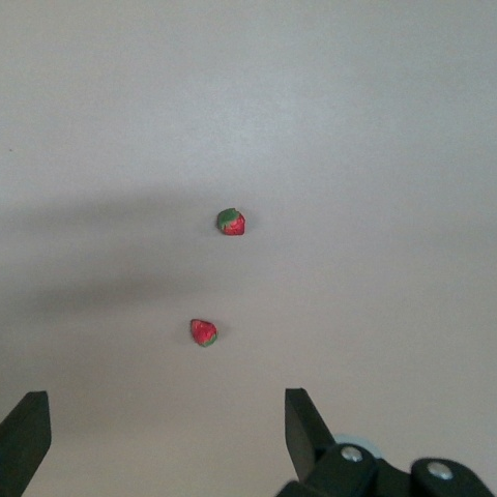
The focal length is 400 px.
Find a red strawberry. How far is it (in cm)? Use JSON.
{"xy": [229, 220], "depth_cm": 49.0}
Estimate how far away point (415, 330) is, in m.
0.546
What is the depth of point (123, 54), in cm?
45.8
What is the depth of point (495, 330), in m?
0.550
